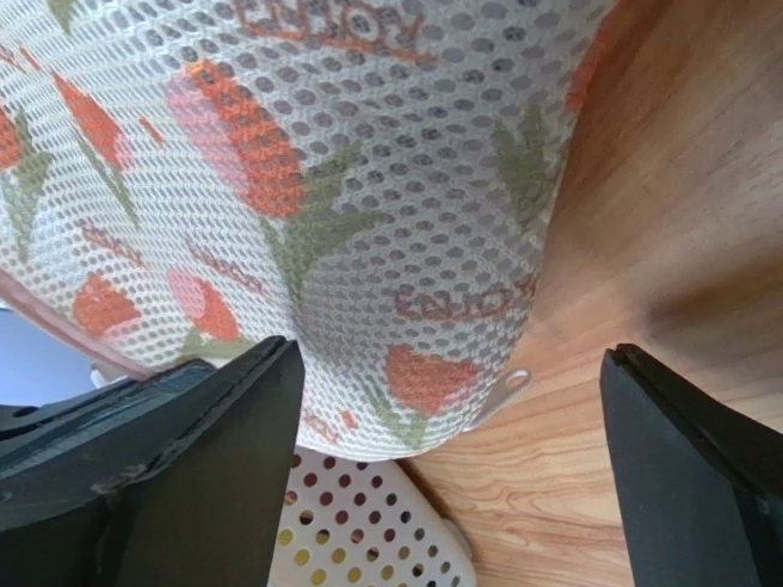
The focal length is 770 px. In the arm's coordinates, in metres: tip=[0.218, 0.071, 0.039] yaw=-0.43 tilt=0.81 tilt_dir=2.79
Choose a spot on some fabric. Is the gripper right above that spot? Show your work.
Fabric: pixel (191, 63)
Where the gripper would land: (445, 350)
Error right in the picture ≈ -0.039 m
Error up in the picture ≈ 0.055 m
Picture right, in the arm's axes = (cos(yaw), sin(yaw)) = (cos(-0.43), sin(-0.43)) = (0.909, -0.417)
Picture up, in the arm's axes = (-sin(yaw), cos(yaw)) = (0.417, 0.909)
Move = error right × picture right + error up × picture up = -0.039 × (0.909, -0.417) + 0.055 × (0.417, 0.909) = (-0.013, 0.066) m
Target = tip + move = (0.218, 0.071) + (-0.013, 0.066) = (0.205, 0.137) m
Distance to move = √((-0.013)² + 0.066²) = 0.067 m
Lined up (within 0.02 m)? 0.067 ≥ 0.02, so no
